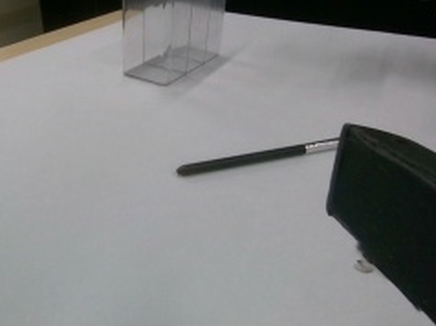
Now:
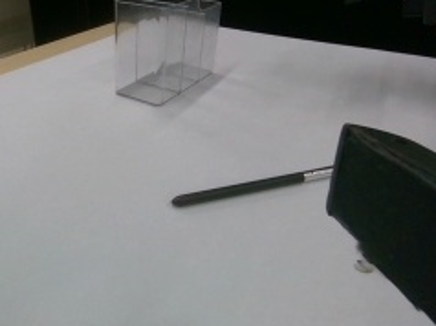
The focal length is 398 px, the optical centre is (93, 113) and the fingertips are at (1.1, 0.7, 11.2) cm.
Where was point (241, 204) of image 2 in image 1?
[245, 174]
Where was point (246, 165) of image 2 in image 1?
[250, 138]
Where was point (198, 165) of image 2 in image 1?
[203, 139]
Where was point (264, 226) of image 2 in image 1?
[266, 193]
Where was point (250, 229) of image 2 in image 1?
[252, 196]
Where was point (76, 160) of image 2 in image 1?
[84, 135]
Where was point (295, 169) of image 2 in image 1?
[297, 141]
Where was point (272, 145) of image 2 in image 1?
[275, 121]
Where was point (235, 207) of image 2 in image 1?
[238, 176]
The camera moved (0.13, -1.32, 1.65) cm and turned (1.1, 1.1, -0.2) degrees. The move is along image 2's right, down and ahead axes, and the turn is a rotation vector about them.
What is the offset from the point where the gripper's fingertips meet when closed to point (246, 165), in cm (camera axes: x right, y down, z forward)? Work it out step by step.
In image 1: (250, 138)
Lens distortion: small
Without the rotation = (250, 138) rotated by (-1.1, -1.1, 0.2) degrees = (241, 146)
Disparity in y = 146 - 165 = -19 px
Pixels from centre = 146 - 113 = 33 px
Depth = (focal length * move down - pixels from centre * move ahead) / disparity = (398 * (-1.32) - 33 * 1.65) / (-19) = (-525.36 - 54.45) / (-19) = -579.81 / (-19) = 30.5 cm
Right of the camera = (x - centre x) * depth / focal length = (246 - 93) * 30.5 / 398 = 11.7 cm
Down from the camera = (y - centre y) * depth / focal length = (165 - 113) * 30.5 / 398 = 4.0 cm
From the fingertips = (right, down, depth) - fingertips = (11.7, 4.0, 30.5) - (1.1, 0.7, 11.2) = (10.6, 3.3, 19.3) cm
Is that point where the fingertips would close? no
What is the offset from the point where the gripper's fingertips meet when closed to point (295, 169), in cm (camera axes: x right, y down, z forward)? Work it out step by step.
In image 1: (297, 141)
Lens distortion: small
Without the rotation = (297, 141) rotated by (-1.1, -1.1, 0.2) degrees = (288, 149)
Disparity in y = 149 - 169 = -20 px
Pixels from centre = 149 - 113 = 36 px
Depth = (focal length * move down - pixels from centre * move ahead) / disparity = (398 * (-1.32) - 36 * 1.65) / (-20) = (-525.36 - 59.4) / (-20) = -584.76 / (-20) = 29.2 cm
Right of the camera ~ 15.0 cm
Down from the camera ~ 4.2 cm
From the fingertips = (right, down, depth) - fingertips = (15.0, 4.2, 29.2) - (1.1, 0.7, 11.2) = (13.9, 3.5, 18.0) cm
Is that point where the fingertips would close? no
